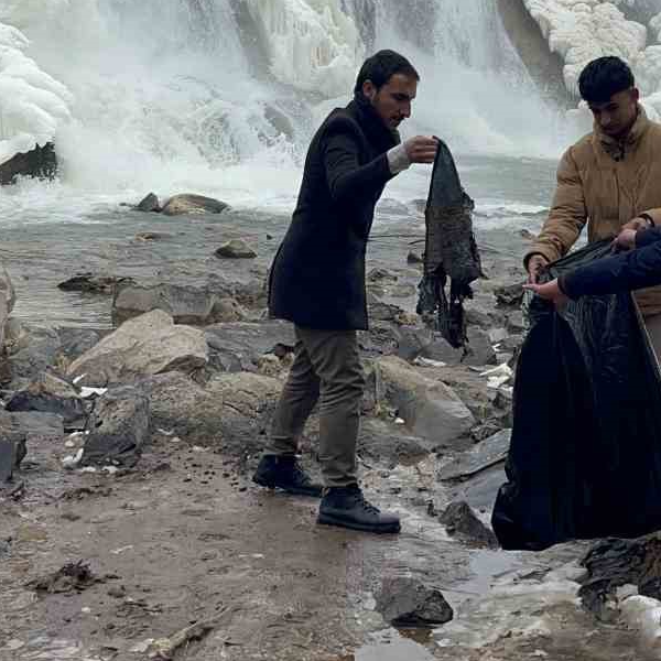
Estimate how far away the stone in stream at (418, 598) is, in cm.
356.8
